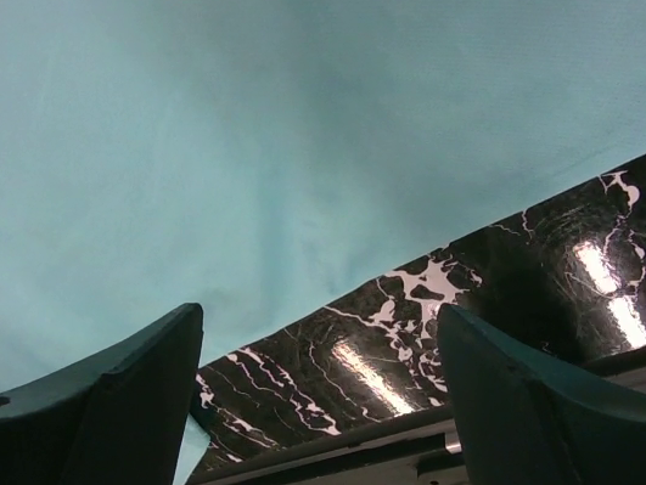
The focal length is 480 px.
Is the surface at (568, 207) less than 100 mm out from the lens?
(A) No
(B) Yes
(A) No
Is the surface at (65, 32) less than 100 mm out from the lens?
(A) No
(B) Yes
(A) No
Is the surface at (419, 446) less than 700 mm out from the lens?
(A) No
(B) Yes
(B) Yes
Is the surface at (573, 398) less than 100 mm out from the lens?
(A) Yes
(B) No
(A) Yes
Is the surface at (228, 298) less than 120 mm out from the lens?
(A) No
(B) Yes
(A) No
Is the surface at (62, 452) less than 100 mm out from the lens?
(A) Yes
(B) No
(A) Yes
